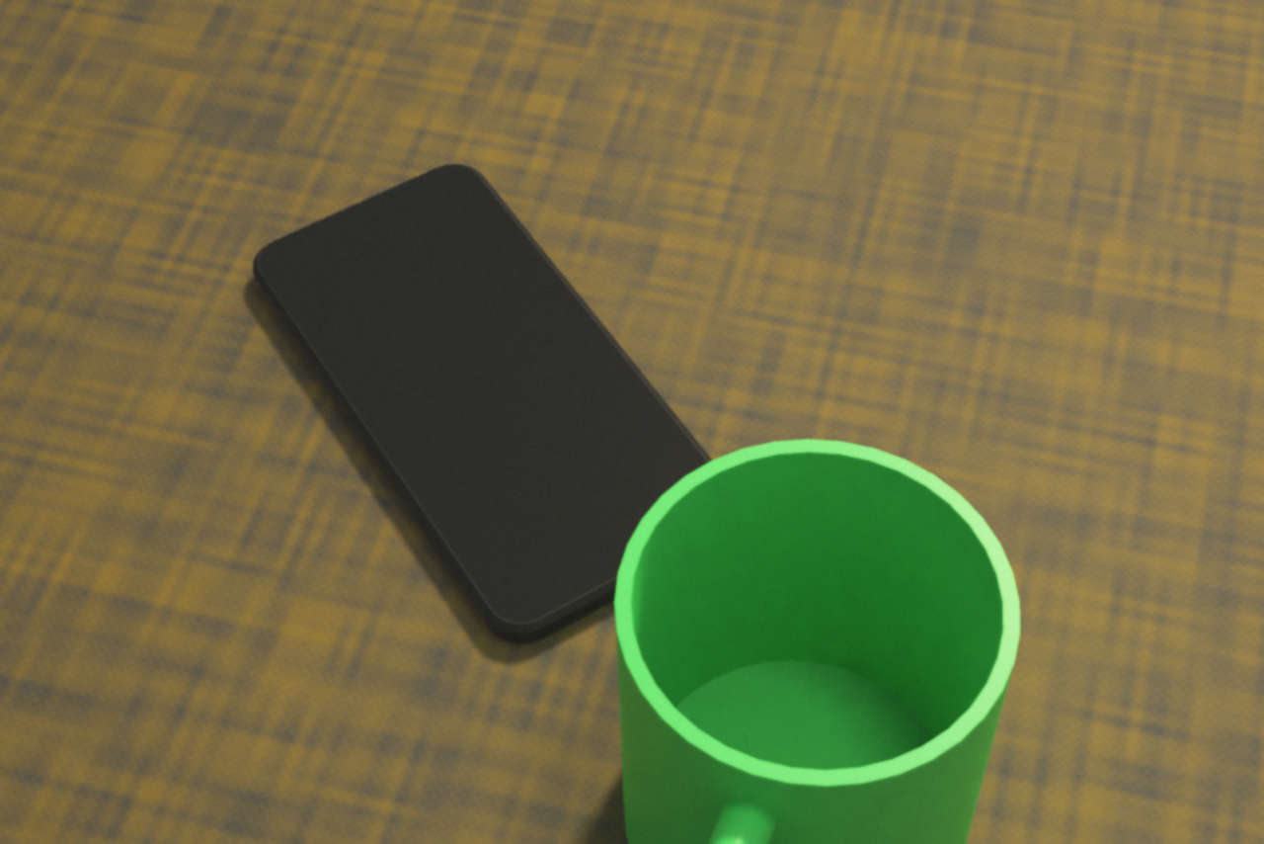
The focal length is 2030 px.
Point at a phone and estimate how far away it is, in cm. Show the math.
Location: (481, 392)
Edge pixels: (377, 465), (596, 316)
Size in the image = √((596 - 377)² + (465 - 316)²) = 265 px
Physical size ≈ 7.0 cm
Depth = focal length · physical size / size in the image = 2030 · 7.0 / 265 = 53.6 cm
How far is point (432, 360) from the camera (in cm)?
52.0
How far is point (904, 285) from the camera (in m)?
0.543
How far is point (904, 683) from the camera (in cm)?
45.7
